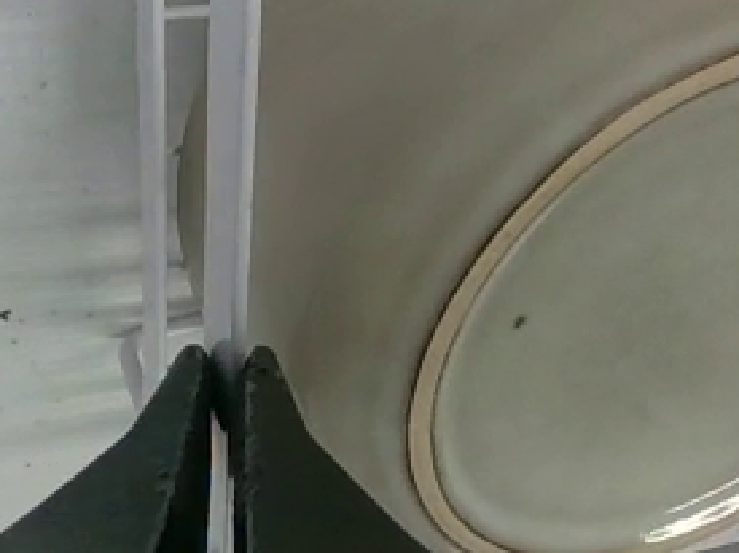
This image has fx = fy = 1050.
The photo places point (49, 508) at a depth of 0.093 meters.
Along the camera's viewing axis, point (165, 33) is 0.216 meters out.
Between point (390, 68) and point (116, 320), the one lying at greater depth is point (116, 320).
